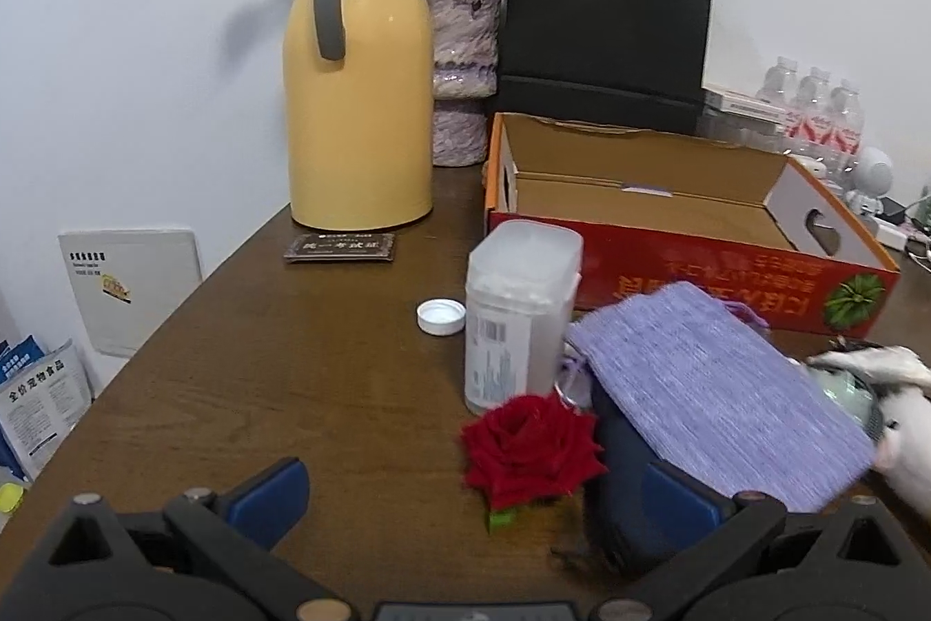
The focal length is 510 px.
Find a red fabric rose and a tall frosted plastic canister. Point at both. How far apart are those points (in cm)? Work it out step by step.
Red fabric rose: pixel (531, 451), depth ≈ 20.0 cm
Tall frosted plastic canister: pixel (521, 313), depth ≈ 21.5 cm
Difference across the image ≈ 5.5 cm
Depth difference = 21.5 - 20.0 = 1.5 cm
Total distance = √(difference across the image² + depth difference²) = √(5.5² + 1.5²) = 5.7 cm
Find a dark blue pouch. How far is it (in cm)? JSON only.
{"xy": [614, 465], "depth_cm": 19.9}
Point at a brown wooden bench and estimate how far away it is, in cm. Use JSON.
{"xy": [269, 362], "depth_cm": 28.4}
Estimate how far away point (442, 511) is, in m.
0.207
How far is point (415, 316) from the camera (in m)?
0.333
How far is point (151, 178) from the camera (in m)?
0.793
